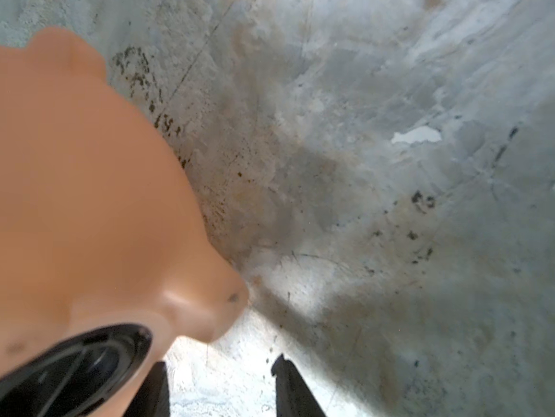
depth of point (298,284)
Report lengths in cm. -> 11.5
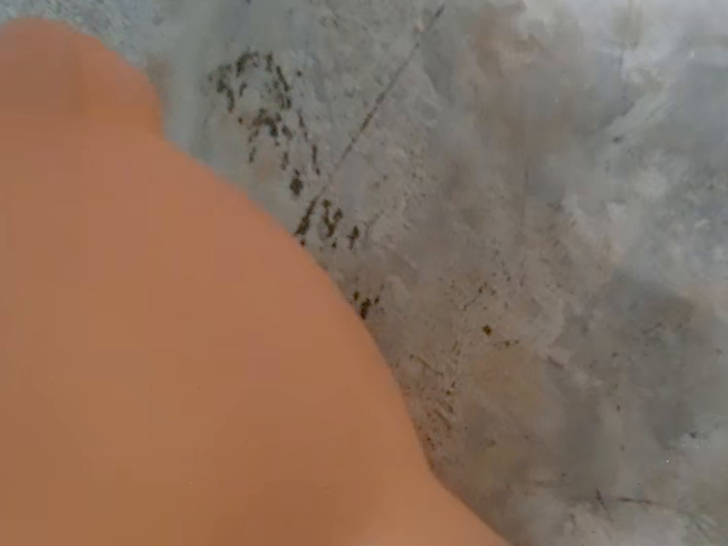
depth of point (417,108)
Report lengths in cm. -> 12.6
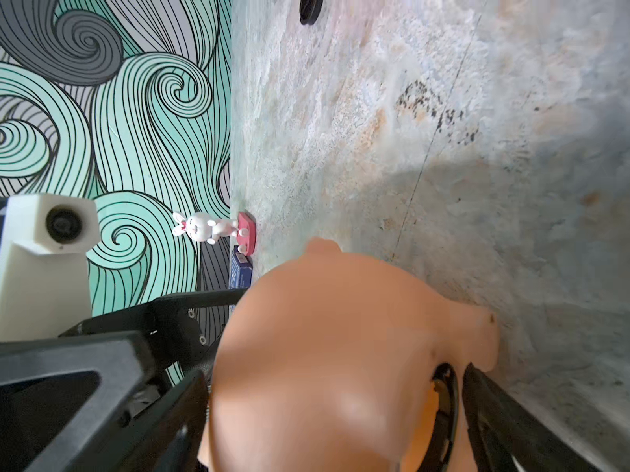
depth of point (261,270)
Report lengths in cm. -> 37.8
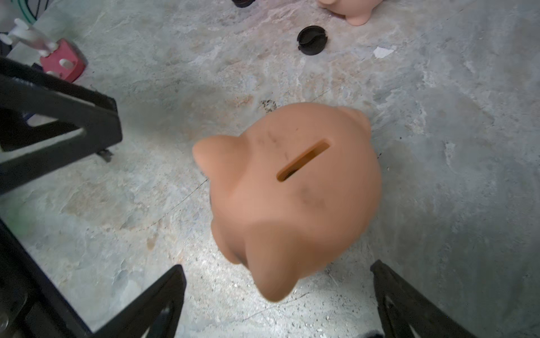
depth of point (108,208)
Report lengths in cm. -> 22.4
